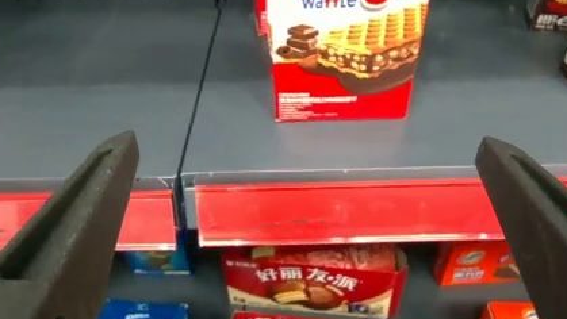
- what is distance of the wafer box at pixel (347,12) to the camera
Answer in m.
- 0.280 metres
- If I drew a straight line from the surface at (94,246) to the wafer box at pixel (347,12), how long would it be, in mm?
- 233 millimetres
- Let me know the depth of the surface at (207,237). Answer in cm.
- 28.0 centimetres
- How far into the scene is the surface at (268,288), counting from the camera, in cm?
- 63.3 centimetres
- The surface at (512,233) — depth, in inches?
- 4.1 inches
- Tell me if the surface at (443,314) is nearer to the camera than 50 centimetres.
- no
